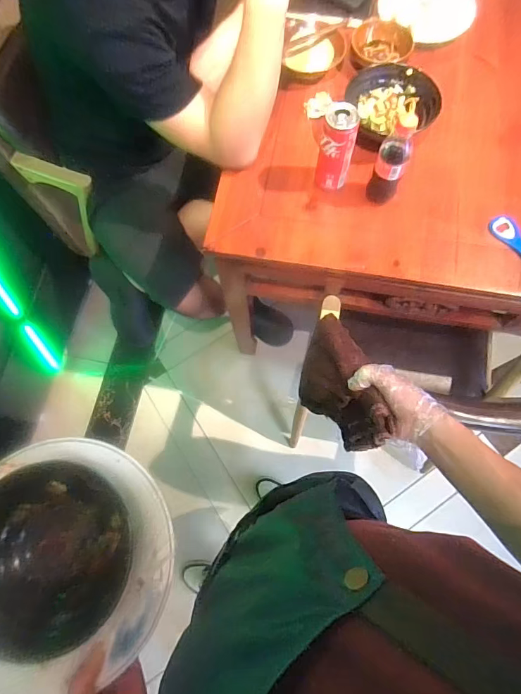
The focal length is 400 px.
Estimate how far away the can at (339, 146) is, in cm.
69.4
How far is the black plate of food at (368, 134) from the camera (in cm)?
76.2
